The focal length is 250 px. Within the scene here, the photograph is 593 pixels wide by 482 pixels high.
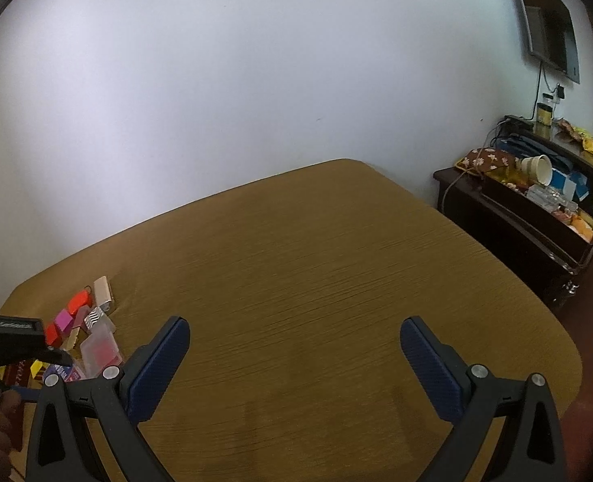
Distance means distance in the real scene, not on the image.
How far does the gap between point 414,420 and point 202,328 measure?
210 mm

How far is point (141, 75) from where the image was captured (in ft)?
1.095

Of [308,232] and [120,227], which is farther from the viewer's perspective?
[120,227]

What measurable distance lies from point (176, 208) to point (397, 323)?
19.11 inches

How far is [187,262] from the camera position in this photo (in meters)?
0.328

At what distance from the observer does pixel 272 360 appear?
193mm

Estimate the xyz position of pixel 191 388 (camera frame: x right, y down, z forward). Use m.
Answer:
(-0.093, 0.128, 0.178)

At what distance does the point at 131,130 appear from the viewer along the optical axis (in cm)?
38.8

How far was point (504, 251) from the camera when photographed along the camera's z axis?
0.464 metres

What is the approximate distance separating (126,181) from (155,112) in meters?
0.160

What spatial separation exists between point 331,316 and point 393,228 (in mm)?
150

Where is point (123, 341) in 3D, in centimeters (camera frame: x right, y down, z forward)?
(-20.5, 11.7, 22.9)

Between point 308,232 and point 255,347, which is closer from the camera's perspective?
point 255,347

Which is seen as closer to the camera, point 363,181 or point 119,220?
point 363,181

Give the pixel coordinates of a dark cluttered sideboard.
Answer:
[540,214]

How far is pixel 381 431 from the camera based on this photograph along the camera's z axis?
0.128 metres

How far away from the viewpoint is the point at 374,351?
0.597 ft

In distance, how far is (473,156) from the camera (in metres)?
0.585
